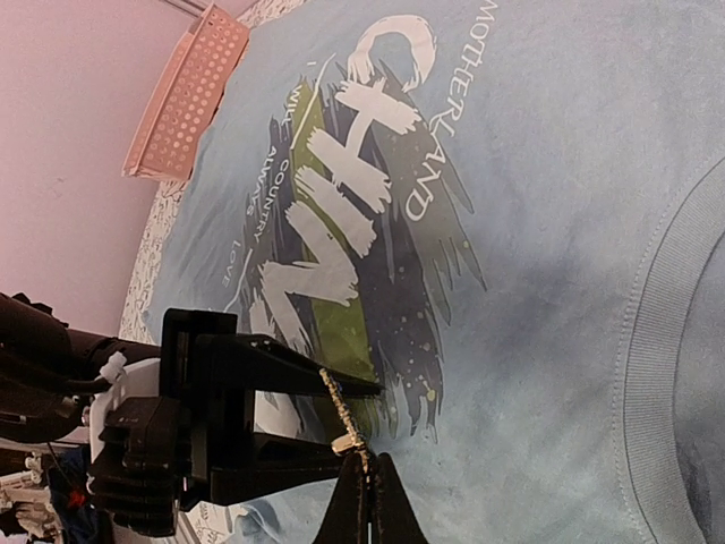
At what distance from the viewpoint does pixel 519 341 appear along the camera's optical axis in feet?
0.480

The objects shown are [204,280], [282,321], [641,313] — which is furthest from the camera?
[204,280]

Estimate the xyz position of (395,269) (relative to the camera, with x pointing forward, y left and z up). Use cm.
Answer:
(20.2, -1.6, 0.0)

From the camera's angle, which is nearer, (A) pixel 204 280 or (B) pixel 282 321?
(B) pixel 282 321

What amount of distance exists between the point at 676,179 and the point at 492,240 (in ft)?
0.280

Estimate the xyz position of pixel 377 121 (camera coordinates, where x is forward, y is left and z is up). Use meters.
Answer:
(0.243, -0.009, 0.097)

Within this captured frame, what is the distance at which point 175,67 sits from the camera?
61.0 centimetres

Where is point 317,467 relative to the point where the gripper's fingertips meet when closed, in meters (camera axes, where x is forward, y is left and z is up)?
(0.071, 0.023, -0.040)

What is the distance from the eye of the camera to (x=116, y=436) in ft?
0.285

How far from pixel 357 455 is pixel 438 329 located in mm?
96

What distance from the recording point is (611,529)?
96 millimetres

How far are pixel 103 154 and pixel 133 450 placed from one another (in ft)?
2.530

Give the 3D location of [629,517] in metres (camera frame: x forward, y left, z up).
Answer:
(0.093, -0.092, -0.086)

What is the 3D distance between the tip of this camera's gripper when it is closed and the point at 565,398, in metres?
0.081

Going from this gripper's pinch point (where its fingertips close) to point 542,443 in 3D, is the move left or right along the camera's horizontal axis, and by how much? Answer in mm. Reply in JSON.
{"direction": "right", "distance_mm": 67}

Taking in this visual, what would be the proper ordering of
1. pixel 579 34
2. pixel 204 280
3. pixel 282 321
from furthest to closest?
1. pixel 204 280
2. pixel 282 321
3. pixel 579 34

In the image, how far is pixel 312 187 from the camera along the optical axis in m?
0.276

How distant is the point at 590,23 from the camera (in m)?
0.145

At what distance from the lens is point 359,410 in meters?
0.196

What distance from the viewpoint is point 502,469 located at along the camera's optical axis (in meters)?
0.135

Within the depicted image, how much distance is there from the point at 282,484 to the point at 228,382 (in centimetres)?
5.5

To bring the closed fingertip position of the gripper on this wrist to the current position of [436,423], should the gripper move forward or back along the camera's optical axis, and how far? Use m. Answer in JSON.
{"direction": "forward", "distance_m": 0.070}

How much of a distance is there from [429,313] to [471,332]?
0.081 feet

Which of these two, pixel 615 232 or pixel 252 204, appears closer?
pixel 615 232

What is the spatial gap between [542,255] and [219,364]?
146mm

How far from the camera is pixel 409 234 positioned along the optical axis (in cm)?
20.1

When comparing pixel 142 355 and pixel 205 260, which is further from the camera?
pixel 205 260
